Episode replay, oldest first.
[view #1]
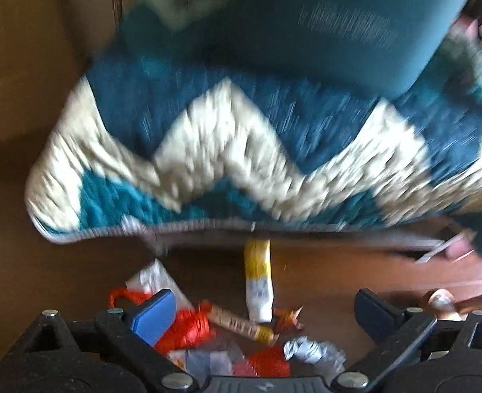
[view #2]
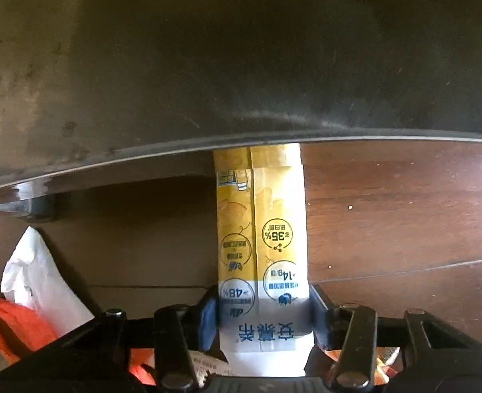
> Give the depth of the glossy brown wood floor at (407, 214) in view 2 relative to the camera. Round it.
The depth is 7 inches.
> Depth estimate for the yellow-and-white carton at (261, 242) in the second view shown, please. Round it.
The depth is 5 inches.
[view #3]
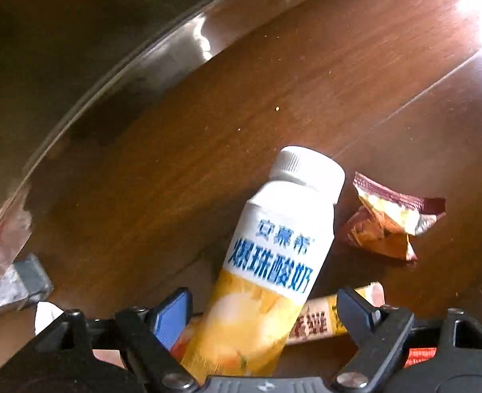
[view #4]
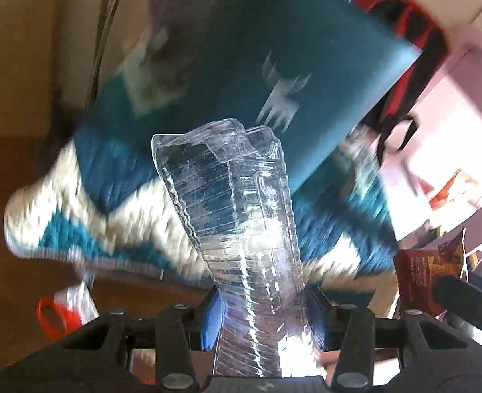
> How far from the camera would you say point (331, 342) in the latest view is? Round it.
I'd say 4 inches.
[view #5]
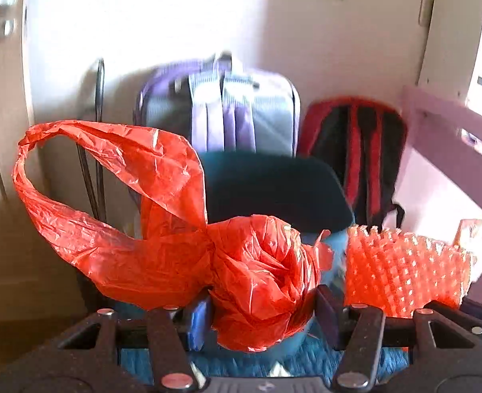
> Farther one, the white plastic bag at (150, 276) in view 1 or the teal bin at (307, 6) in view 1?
That's the white plastic bag.
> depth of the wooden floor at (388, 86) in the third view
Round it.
7 inches.
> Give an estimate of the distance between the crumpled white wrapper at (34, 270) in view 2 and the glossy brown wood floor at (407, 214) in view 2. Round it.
11 inches or so.
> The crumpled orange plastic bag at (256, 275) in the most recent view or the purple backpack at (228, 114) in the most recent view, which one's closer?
The crumpled orange plastic bag is the nearer one.
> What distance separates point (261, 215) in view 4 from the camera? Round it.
Roughly 5 inches.
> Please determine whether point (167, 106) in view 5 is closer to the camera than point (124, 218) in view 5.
Yep
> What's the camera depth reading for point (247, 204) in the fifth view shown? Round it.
Close to 21 inches.
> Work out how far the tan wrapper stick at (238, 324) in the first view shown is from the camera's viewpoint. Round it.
It's roughly 20 inches from the lens.
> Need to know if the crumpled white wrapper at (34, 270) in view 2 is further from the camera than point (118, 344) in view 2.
Yep
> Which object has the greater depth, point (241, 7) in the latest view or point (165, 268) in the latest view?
Point (241, 7) in the latest view lies farther out.
